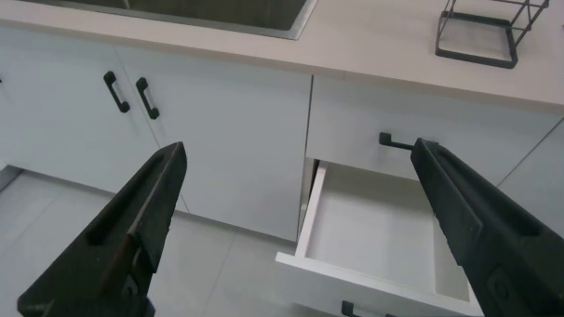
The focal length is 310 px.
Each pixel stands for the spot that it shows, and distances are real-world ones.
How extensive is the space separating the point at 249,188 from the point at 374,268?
37.2cm

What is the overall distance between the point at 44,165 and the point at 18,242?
0.312 meters

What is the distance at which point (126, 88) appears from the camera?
653 mm

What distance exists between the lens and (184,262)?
1063 mm

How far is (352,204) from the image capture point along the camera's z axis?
31.43 inches

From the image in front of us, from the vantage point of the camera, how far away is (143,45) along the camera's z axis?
53.3cm

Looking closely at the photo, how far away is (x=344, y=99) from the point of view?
530 millimetres

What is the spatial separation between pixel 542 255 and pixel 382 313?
567 millimetres

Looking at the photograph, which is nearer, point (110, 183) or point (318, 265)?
point (318, 265)

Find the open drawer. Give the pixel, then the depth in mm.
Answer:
[382, 235], 745 mm

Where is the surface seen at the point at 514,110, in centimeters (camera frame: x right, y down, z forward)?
(35.0, -7.3, 45.9)

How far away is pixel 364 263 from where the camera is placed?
2.293 ft

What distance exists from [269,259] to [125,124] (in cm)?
64.8

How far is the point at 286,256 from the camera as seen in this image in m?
0.534

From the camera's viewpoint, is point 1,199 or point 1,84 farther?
point 1,199

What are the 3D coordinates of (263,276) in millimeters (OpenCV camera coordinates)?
(-64, 407, 1038)

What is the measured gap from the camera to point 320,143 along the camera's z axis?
2.064ft

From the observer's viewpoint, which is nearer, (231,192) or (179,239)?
(231,192)
